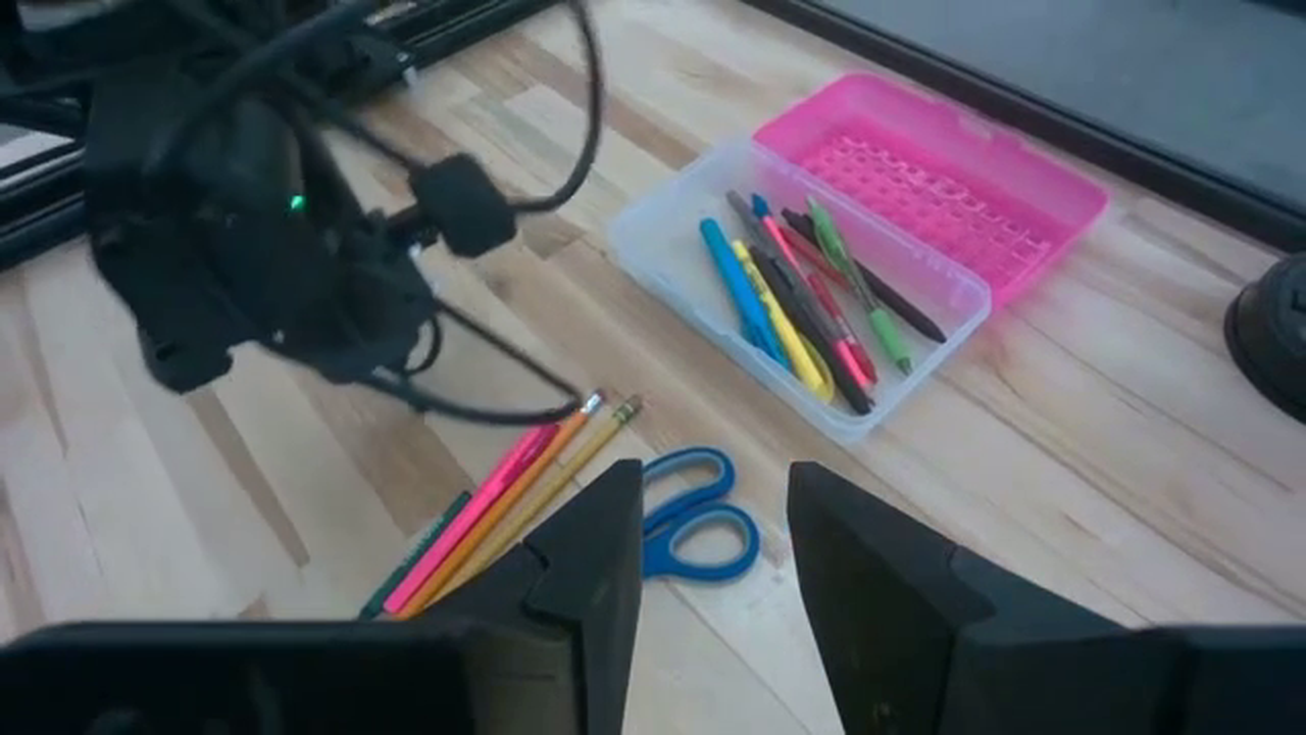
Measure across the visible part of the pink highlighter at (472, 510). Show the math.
Physical size: about 12.7 cm
Edges: (385, 607), (549, 425)
Size in the image = sqrt((549 - 385)^2 + (607 - 425)^2) = 245 px
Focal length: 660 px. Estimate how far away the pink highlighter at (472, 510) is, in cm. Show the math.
Distance from the camera = focal length * physical size / size in the image = 660 * 12.7 / 245 = 34.2 cm
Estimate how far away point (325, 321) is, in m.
0.268
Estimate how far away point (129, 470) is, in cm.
39.4
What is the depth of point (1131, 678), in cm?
4.0
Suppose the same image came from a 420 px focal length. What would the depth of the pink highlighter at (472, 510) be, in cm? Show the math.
Distance from the camera = focal length * physical size / size in the image = 420 * 12.7 / 245 = 21.8 cm
